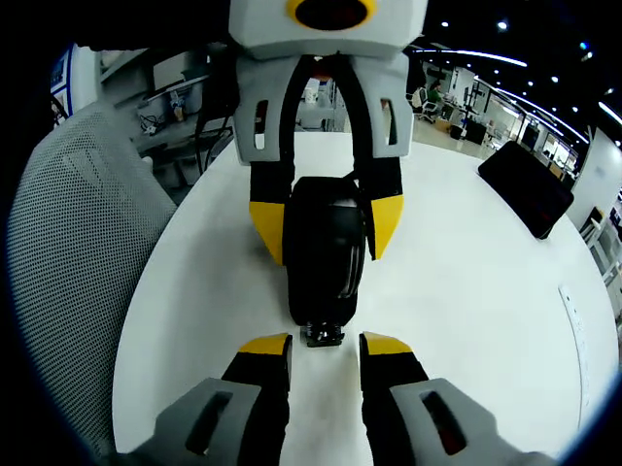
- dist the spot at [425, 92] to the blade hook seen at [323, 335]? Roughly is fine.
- Roughly 5.45 meters
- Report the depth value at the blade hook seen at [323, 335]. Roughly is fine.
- Roughly 0.12 meters
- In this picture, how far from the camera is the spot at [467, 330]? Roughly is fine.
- Roughly 0.13 meters
